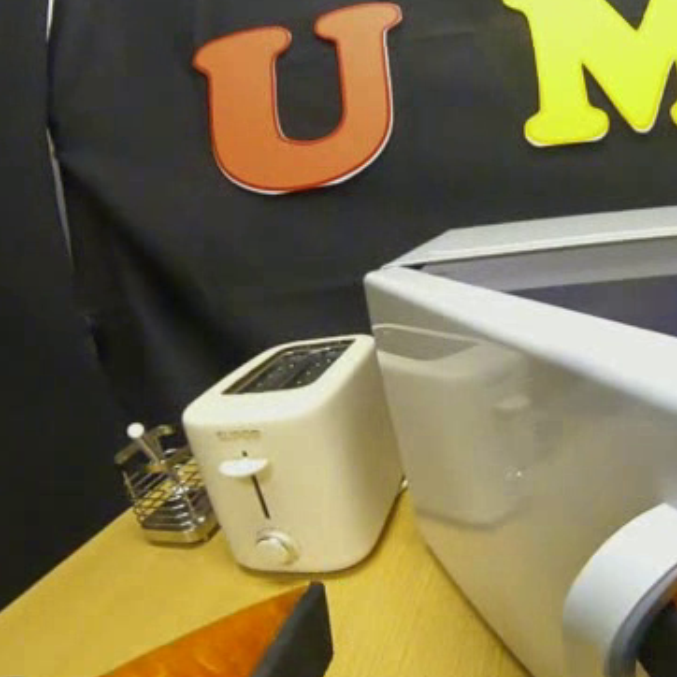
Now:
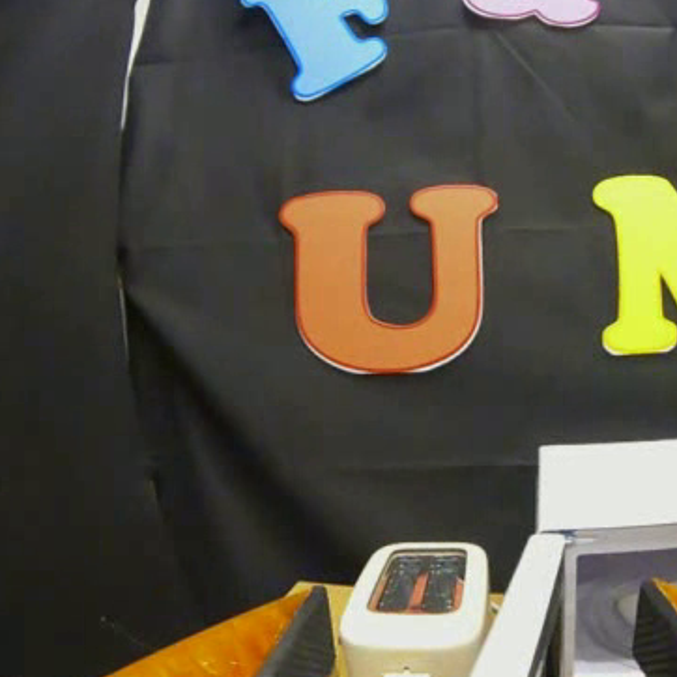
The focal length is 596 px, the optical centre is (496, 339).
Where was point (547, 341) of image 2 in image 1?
[467, 142]
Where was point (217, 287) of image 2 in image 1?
[141, 140]
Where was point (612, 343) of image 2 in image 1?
[536, 134]
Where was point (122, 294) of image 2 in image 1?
[55, 162]
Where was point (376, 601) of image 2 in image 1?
[238, 387]
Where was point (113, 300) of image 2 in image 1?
[48, 171]
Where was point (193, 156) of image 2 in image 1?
[114, 30]
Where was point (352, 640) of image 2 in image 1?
[195, 423]
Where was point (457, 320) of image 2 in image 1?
[368, 126]
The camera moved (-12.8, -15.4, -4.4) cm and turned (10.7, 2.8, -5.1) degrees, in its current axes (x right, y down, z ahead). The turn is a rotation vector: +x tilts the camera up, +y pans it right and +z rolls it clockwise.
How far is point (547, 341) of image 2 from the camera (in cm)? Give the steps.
In image 1: (467, 142)
Lens distortion: too large to triangulate
Depth by eye ≈ 82.2 cm
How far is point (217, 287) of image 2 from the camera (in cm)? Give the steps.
In image 1: (141, 140)
Lens distortion: too large to triangulate
Depth by eye ≈ 78.8 cm
